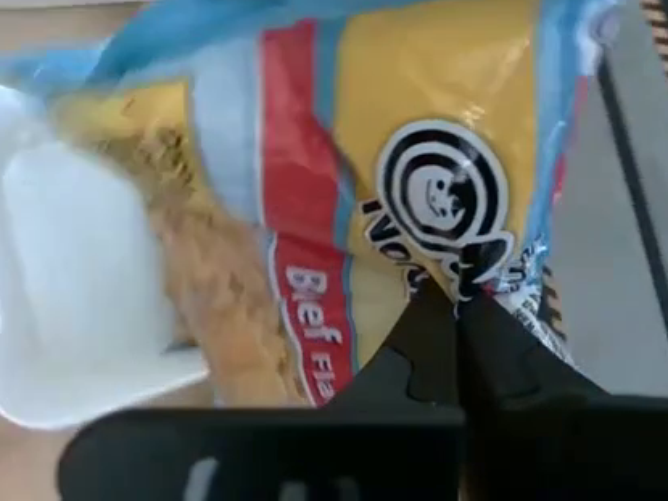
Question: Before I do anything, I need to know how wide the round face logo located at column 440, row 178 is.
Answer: about 0.9 inches

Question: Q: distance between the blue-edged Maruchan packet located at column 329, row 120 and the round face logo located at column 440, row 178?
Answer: about 0.9 inches

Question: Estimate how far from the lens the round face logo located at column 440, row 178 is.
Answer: about 3.5 inches

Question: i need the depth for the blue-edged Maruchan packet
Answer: about 3.6 inches

